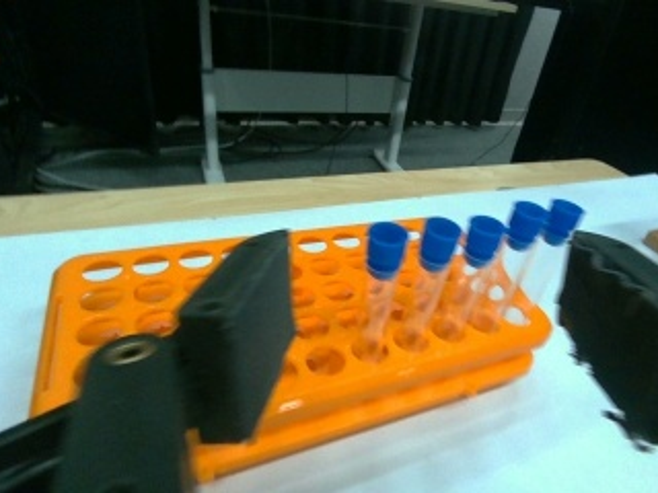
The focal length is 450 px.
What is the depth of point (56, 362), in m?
0.18
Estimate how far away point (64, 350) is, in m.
0.18
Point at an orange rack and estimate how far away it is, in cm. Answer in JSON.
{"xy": [122, 292], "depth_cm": 21.8}
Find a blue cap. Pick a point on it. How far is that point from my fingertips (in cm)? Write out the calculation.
Where the fingertips would meet: pixel (427, 273), depth ≈ 11.2 cm
Blue cap: pixel (387, 235), depth ≈ 17.9 cm
Ahead = object depth − fingertip depth = 17.9 − 11.2 = 6.7 cm
Right of the fingertips ≈ -1.0 cm
Down from the fingertips ≈ -1.1 cm
Distance = √(ahead² + right² + down²) = √(6.7² + (-1.0)² + (-1.1)²) = 6.9 cm
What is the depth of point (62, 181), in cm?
149.3
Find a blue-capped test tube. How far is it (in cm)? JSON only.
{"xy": [469, 282], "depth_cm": 20.4}
